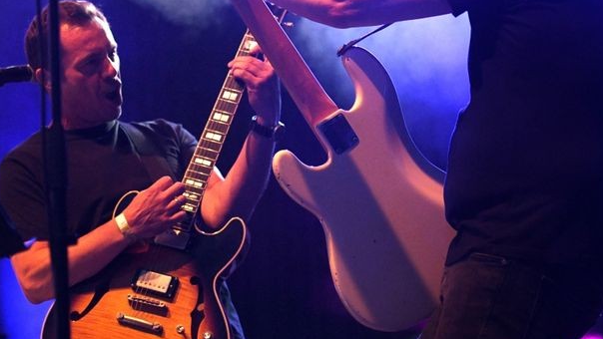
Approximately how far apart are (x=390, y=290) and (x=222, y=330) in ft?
1.96

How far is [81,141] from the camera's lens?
352 centimetres

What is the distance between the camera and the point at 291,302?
18.8ft

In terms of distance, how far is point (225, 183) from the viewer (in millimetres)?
3573

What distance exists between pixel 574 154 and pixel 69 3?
216cm

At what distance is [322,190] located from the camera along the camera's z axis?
3.15 metres

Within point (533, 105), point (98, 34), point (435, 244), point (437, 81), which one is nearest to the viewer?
point (533, 105)

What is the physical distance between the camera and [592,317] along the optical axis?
2474 mm

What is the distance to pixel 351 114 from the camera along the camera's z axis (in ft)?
10.6

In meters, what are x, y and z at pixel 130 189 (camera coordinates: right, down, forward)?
(-0.62, 0.07, 3.47)

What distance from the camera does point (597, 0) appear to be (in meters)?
2.50

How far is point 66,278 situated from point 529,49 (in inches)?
50.7

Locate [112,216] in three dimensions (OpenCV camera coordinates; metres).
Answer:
(-0.67, 0.17, 3.42)

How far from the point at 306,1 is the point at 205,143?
3.69ft

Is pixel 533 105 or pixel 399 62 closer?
pixel 533 105

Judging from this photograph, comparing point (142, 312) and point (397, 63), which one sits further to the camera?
point (397, 63)

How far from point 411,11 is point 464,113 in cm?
31

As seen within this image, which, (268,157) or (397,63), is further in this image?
(397,63)

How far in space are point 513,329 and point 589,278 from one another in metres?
0.26

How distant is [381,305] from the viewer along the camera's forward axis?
301 centimetres

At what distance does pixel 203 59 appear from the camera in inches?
233

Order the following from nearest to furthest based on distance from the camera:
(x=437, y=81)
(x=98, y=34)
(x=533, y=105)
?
(x=533, y=105)
(x=98, y=34)
(x=437, y=81)

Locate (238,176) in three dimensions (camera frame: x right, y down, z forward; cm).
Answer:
(-23, 3, 350)
